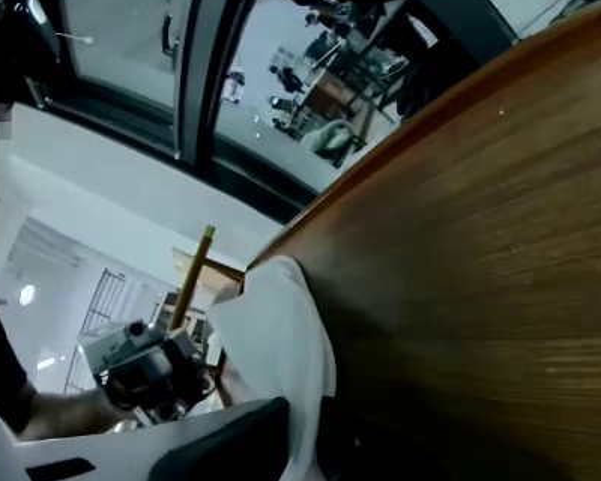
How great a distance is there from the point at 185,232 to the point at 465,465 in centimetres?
96.6

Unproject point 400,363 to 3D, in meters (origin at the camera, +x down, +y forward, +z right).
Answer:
(0.062, 0.100, 0.053)

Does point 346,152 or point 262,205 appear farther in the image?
point 346,152

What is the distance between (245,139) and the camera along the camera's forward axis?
1068 mm

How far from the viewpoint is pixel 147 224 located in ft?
2.800

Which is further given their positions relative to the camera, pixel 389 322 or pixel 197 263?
pixel 197 263

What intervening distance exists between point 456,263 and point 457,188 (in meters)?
0.045

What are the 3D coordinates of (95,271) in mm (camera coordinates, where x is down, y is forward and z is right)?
(583, 5117, -5776)

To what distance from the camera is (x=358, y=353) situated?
129 millimetres

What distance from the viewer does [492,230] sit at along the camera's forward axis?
0.285ft

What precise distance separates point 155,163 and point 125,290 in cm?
647.9

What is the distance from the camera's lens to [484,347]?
6.8 cm

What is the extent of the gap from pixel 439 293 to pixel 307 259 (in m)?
0.161

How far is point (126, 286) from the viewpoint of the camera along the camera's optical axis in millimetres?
5429

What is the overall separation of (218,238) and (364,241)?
82.5 centimetres

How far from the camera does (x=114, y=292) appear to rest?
526.3cm

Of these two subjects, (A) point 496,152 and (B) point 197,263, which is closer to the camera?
(A) point 496,152

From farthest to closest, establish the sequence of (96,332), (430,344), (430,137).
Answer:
(96,332) → (430,137) → (430,344)

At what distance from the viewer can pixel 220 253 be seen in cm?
89.4

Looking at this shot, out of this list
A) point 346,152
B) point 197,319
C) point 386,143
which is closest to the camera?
point 386,143

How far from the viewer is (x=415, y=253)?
0.405ft

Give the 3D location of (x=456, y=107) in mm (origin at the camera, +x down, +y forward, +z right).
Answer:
(-93, 129, 101)

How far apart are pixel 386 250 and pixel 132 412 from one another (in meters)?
0.326
